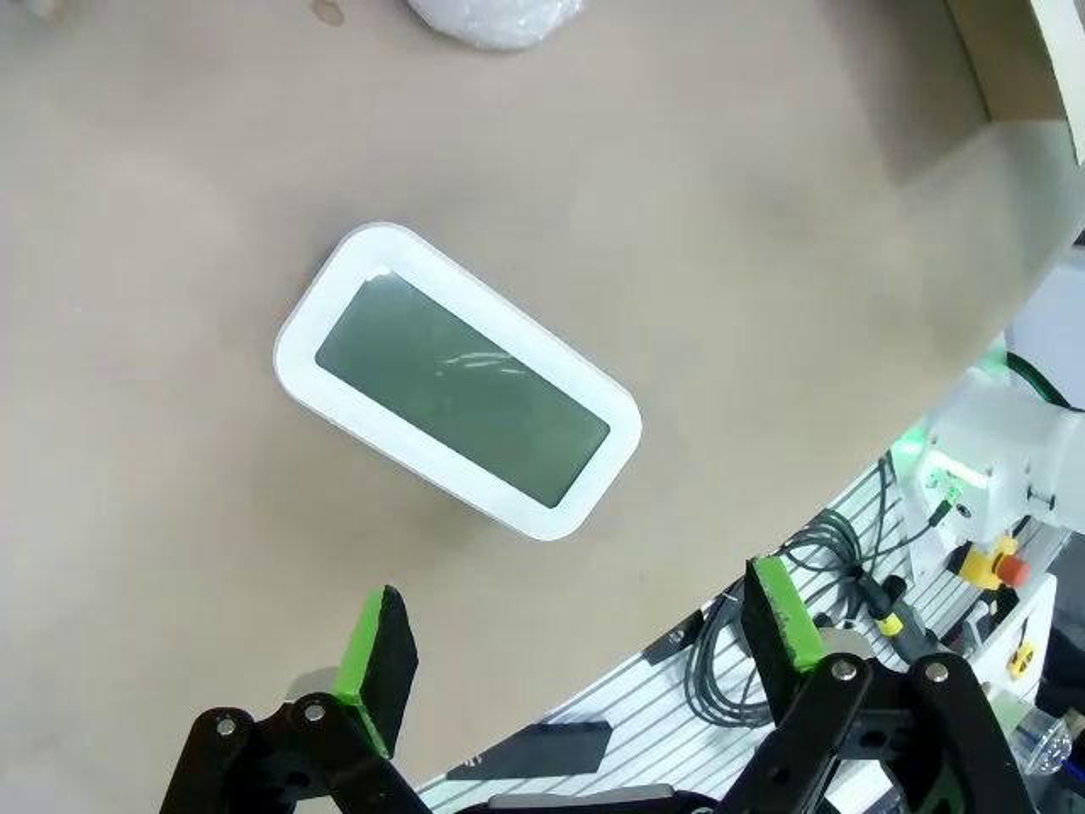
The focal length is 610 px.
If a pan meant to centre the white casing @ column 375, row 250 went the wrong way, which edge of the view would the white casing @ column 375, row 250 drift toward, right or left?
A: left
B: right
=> A
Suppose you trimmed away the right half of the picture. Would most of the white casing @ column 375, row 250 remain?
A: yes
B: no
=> A
